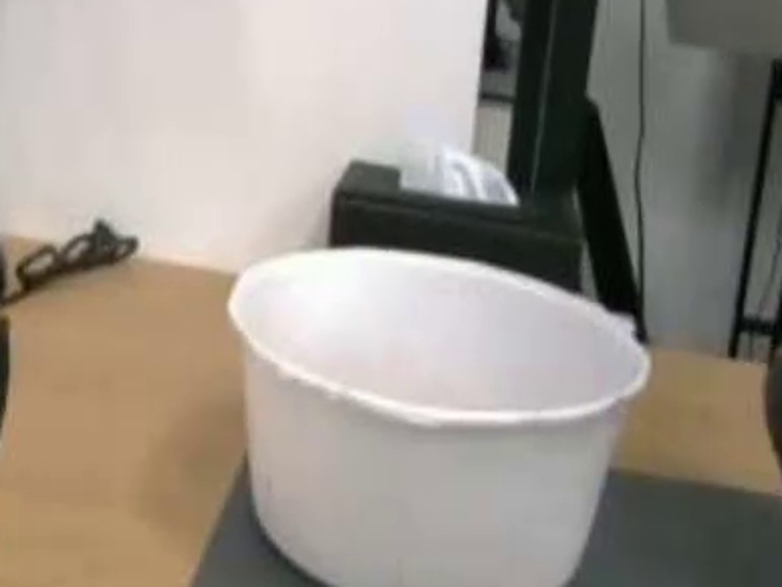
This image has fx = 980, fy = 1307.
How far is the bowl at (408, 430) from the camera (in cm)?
48.1
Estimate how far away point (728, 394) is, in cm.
79.2
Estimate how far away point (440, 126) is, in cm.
87.9
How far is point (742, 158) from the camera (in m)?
2.832
